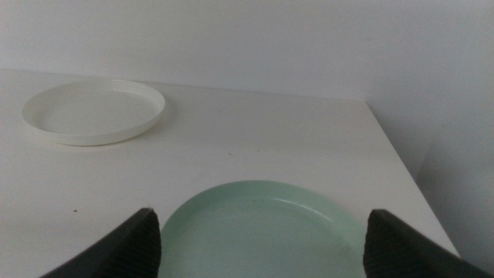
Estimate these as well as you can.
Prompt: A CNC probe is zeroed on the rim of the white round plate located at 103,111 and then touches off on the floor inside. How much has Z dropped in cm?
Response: 1.7 cm.

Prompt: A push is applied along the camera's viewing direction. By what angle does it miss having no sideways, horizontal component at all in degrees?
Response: 61 deg.

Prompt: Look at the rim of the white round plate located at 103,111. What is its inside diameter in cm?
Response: 18.4 cm.

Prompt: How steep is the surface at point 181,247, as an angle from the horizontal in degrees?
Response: 13 deg.

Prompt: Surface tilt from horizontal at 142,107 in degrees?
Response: 1 deg.

